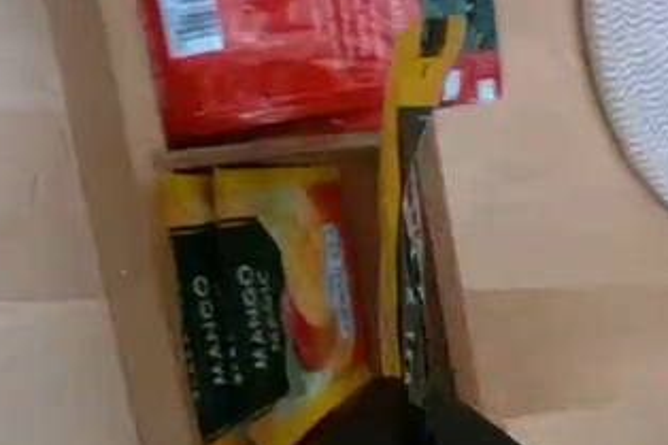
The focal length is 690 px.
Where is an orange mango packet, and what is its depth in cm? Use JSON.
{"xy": [294, 322], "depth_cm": 15.1}
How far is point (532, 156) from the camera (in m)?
0.26
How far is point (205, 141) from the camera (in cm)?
15.2
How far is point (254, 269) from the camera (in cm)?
14.7
